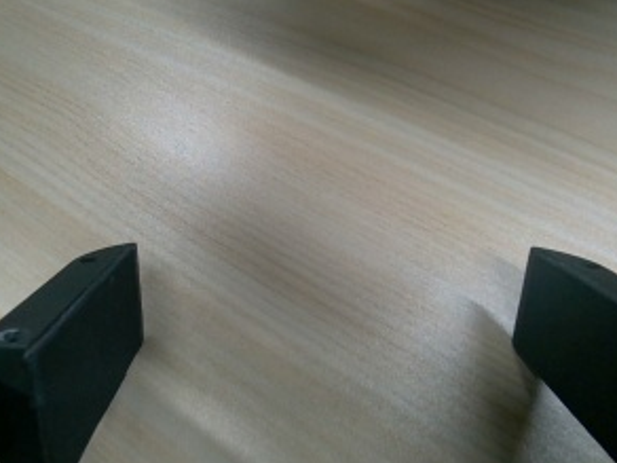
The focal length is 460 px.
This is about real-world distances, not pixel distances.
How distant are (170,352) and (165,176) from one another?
50 mm

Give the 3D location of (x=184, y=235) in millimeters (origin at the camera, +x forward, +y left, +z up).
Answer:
(120, 33, -1)

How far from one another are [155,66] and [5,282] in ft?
0.271

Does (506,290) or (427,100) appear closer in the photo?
(506,290)

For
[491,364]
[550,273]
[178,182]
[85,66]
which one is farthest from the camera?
[85,66]

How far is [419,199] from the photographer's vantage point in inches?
5.07

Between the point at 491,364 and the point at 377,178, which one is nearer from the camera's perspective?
the point at 491,364

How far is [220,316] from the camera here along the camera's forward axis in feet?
0.361

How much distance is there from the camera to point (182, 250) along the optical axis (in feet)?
0.388

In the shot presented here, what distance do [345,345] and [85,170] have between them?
8.8cm

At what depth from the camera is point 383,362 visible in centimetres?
10.7

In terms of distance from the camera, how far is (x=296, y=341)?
10.8 centimetres

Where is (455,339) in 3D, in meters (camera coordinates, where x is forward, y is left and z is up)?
(0.110, -0.034, -0.025)

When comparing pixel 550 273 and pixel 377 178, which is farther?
pixel 377 178

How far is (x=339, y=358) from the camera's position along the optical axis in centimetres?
10.7

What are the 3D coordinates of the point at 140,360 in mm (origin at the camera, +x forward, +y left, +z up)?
(104, 39, -30)

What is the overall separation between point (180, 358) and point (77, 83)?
0.099 m

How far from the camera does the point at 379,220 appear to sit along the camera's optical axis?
125 mm

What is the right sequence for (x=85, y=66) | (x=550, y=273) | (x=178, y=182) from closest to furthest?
(x=550, y=273)
(x=178, y=182)
(x=85, y=66)

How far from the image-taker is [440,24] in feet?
0.541

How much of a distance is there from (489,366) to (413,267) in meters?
0.029

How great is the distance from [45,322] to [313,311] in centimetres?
6.4

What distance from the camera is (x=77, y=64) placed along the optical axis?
15.0cm
